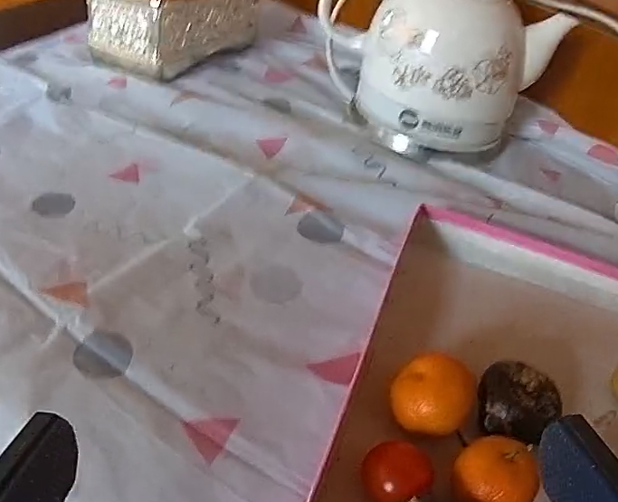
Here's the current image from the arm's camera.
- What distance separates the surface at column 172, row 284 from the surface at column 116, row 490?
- Roughly 0.131 m in a straight line.
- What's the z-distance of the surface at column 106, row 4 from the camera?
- Around 0.501 m.
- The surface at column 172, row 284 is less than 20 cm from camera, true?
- nope
